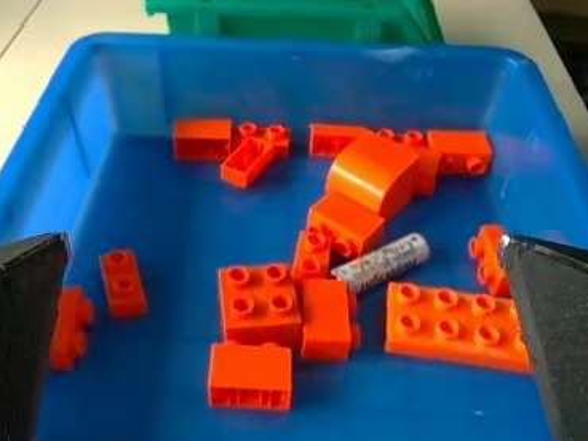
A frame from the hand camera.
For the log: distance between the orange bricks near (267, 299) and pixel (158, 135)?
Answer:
~14.0 cm.
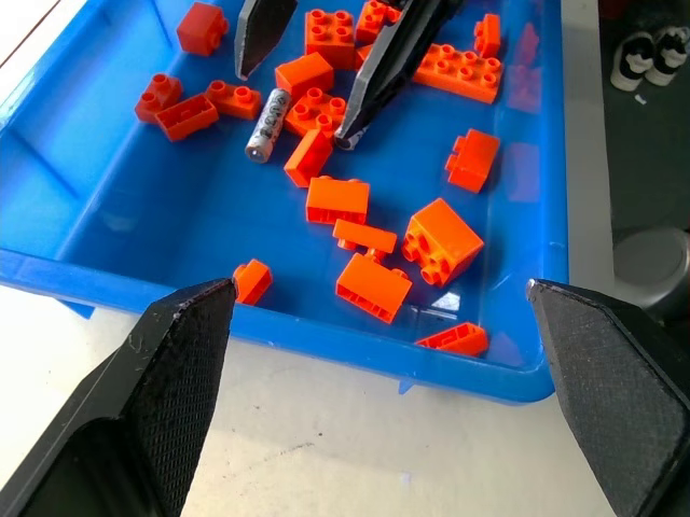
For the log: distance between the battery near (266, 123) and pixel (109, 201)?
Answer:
~9.1 cm.
